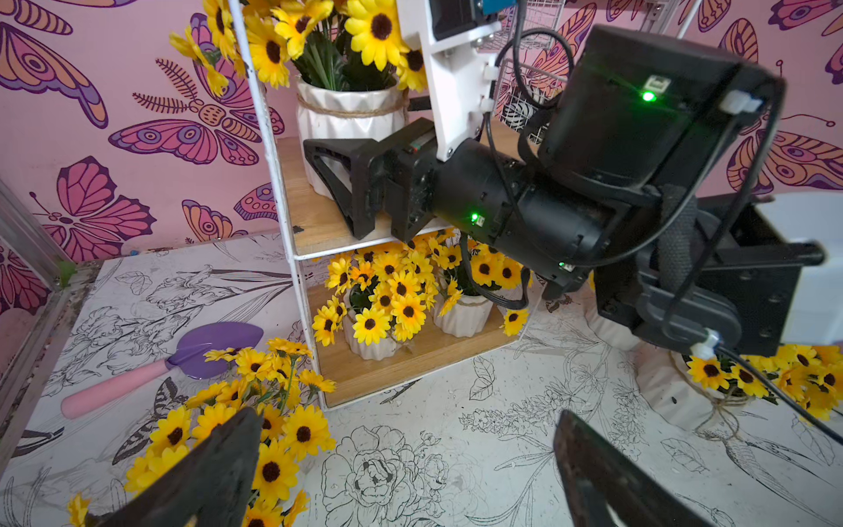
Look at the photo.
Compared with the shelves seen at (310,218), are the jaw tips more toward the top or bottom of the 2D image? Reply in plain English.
The jaw tips are closer to the bottom edge than the shelves seen at (310,218).

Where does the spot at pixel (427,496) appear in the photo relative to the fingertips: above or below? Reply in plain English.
The spot at pixel (427,496) appears below the fingertips in the photo.

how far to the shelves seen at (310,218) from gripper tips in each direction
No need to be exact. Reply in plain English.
Go 76 mm left, 9 mm up and 158 mm forward.

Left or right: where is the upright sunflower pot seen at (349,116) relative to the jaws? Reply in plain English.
Left, that's it.

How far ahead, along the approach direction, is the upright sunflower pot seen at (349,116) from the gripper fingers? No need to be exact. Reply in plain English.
159 mm or so.

